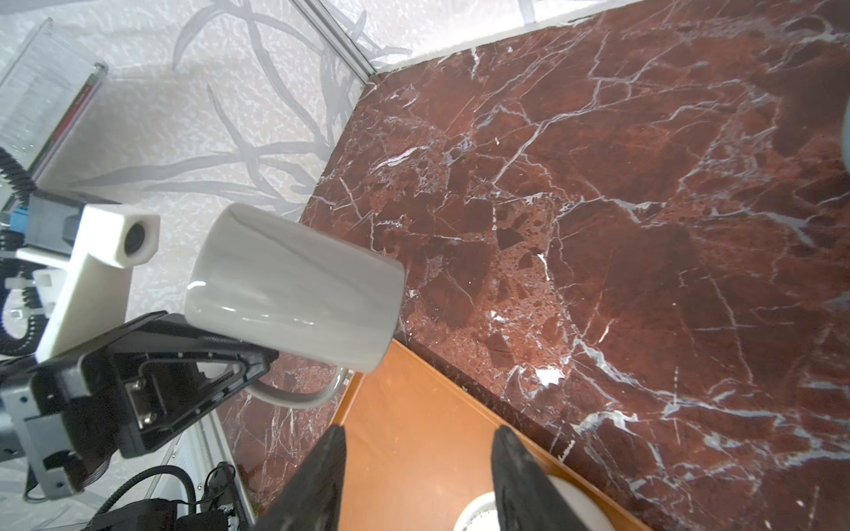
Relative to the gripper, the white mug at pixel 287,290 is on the left.
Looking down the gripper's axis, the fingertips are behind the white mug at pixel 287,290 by 8.7 centimeters.
